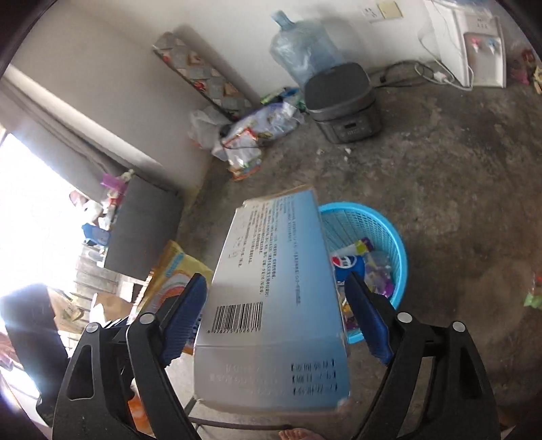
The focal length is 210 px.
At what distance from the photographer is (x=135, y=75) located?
76.4cm

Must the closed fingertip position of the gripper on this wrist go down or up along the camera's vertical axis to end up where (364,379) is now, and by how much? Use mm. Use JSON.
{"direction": "down", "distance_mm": 349}

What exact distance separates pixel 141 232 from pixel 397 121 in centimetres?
131.3

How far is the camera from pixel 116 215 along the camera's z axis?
87.0 centimetres

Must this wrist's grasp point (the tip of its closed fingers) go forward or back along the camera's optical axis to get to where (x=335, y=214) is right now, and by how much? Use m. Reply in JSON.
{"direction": "forward", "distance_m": 0.249}

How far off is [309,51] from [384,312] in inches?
34.65

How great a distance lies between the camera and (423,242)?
423mm

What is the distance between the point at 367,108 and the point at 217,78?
0.881 meters

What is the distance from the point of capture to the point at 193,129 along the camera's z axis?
105.0 centimetres

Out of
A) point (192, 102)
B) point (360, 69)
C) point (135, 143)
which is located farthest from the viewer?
point (192, 102)

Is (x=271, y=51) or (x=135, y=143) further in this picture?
(x=135, y=143)

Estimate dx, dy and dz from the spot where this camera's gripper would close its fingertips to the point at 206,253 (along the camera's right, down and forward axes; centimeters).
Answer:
(-33.1, 10.7, 78.0)

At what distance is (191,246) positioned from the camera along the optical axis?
1.013 meters

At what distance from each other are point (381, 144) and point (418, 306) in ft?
1.659

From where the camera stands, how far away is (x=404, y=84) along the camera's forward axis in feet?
2.001

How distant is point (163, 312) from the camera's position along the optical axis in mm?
77

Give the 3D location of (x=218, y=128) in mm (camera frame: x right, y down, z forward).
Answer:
(-350, -545, 1091)

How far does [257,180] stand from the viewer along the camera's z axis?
0.890 metres

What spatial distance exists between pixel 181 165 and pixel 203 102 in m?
0.465

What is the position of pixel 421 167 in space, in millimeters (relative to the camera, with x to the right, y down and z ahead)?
(418, -159, 486)

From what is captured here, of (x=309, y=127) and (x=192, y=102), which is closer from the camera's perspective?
(x=309, y=127)

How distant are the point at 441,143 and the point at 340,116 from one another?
339mm

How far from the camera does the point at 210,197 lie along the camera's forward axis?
42.59 inches

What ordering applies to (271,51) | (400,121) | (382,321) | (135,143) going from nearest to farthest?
(382,321) → (400,121) → (271,51) → (135,143)

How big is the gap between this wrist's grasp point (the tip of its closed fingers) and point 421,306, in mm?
438

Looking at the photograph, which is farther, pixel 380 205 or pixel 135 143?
pixel 135 143

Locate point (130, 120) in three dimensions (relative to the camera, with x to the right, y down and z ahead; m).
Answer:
(-0.802, -0.555, 0.817)
